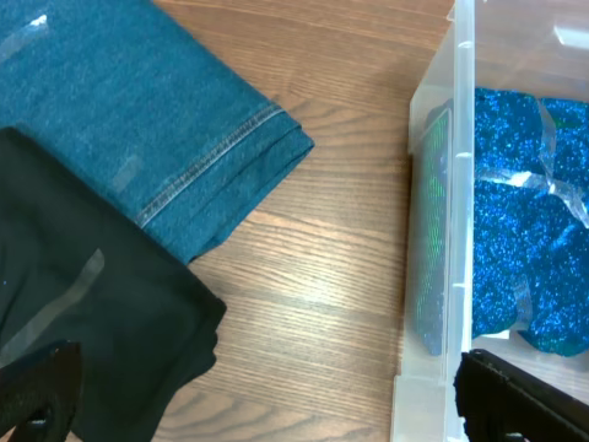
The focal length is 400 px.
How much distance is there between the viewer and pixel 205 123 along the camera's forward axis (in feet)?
1.077

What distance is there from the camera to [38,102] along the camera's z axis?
311 millimetres

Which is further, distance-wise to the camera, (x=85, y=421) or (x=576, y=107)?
(x=576, y=107)

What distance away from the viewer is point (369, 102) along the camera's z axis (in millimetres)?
405

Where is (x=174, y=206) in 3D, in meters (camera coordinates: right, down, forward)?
(-0.095, -0.011, 0.311)

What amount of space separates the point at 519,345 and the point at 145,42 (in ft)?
1.376

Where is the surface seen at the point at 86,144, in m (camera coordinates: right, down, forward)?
(-0.167, -0.062, 0.310)

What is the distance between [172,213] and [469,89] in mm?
227

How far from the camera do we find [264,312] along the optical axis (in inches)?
13.46

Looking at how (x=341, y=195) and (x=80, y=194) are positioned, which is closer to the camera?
(x=80, y=194)

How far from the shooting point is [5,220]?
0.287 meters

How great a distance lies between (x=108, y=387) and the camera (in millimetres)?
272

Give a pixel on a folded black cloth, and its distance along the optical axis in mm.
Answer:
(38,283), 287 mm

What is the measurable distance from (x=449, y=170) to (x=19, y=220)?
0.999 feet

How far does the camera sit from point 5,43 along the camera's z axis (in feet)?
1.027

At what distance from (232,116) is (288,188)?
0.275ft

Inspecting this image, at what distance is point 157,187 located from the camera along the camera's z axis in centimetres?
31.1

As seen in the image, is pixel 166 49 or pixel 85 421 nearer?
pixel 85 421
